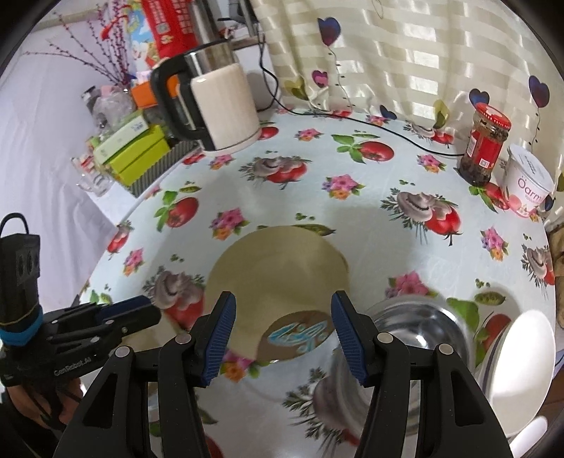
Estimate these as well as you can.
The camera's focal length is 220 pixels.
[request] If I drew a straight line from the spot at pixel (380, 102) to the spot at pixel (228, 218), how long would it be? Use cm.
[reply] 39.4
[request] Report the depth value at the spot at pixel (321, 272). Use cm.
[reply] 21.3
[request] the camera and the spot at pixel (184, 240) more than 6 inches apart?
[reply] Yes.
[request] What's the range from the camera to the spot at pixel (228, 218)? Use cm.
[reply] 30.1
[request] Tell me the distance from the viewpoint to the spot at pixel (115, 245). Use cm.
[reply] 33.5
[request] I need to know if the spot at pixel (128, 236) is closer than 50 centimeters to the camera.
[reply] Yes.
